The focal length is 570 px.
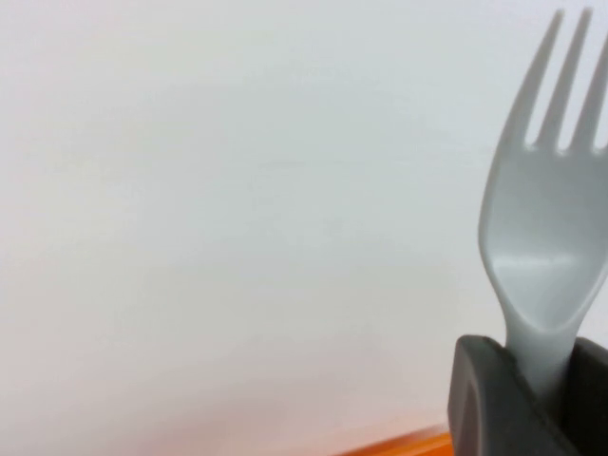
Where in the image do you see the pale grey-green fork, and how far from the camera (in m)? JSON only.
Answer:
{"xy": [545, 237], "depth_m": 0.128}

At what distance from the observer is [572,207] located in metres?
0.128

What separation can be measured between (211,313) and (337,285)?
54mm

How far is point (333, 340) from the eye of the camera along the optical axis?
250 millimetres

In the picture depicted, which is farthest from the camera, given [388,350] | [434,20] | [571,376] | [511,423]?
[388,350]

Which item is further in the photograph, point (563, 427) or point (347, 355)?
point (347, 355)

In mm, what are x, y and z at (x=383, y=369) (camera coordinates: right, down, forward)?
(38, 62, 267)

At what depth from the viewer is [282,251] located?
0.229m

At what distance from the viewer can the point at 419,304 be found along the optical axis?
26.1cm

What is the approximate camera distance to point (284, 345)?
0.793 feet

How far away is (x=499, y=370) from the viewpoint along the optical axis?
94 mm

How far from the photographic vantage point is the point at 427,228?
24.8 centimetres

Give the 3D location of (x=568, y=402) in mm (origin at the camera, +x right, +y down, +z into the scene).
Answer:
(49, 31, 106)

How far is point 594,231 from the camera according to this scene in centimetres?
12.8

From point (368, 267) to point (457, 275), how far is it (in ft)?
0.157

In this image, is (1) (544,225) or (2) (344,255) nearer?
(1) (544,225)

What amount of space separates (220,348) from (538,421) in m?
0.169

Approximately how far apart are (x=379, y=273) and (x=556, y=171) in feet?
0.407
